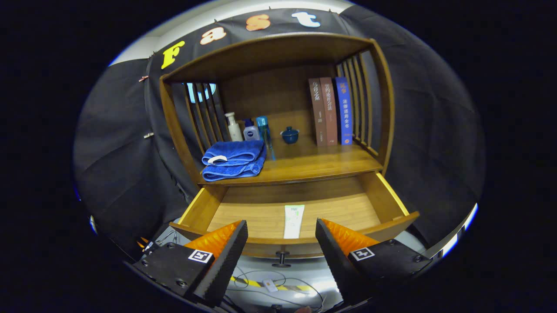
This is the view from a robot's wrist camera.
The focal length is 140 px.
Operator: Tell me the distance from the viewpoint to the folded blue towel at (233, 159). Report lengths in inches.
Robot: 14.9 in.
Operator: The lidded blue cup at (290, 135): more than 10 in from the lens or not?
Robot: Yes.
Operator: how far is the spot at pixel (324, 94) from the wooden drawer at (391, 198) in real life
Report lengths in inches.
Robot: 14.9 in.
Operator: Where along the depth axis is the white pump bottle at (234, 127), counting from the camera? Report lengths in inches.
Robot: 19.5 in.
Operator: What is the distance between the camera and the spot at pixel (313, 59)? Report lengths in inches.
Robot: 14.7 in.
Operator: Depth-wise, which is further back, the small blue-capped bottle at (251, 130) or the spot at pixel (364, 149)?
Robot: The small blue-capped bottle at (251, 130).
